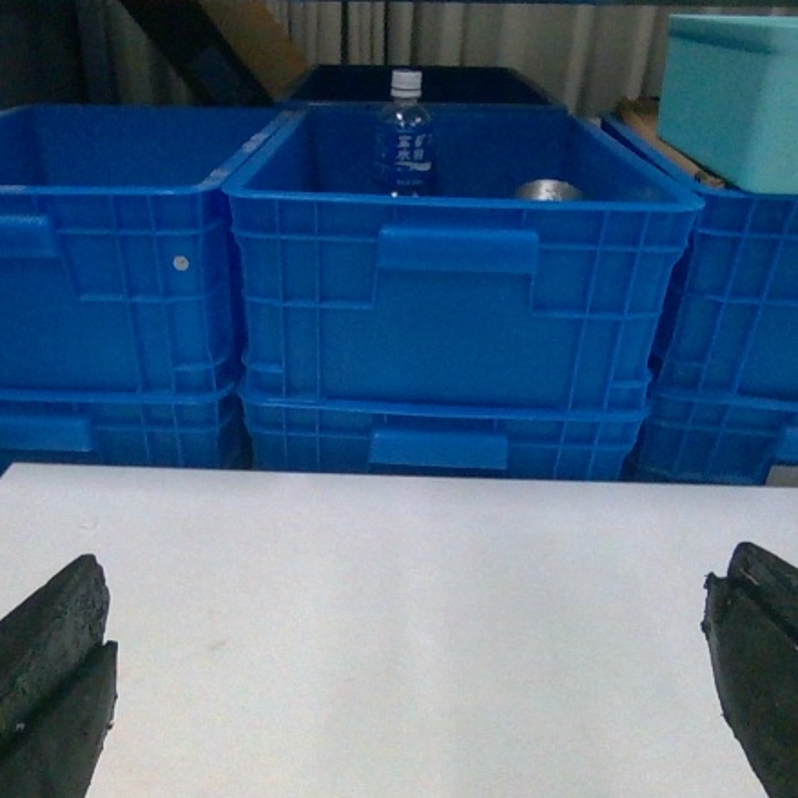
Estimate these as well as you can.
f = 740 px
Is the separation between the crates at <463, 292> and the tool tip below 30 centimetres? Answer yes or no.
No

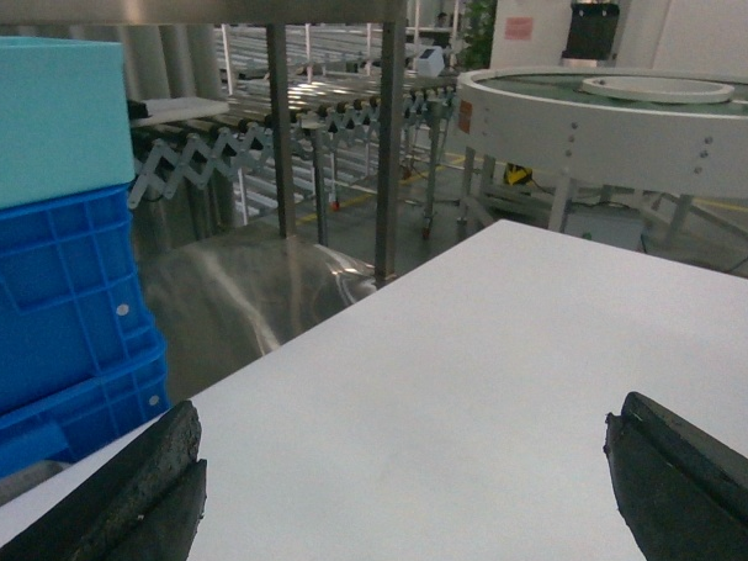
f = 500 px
Is the separation between the teal box and the tool tip below 20 centimetres? Answer yes or no.
No

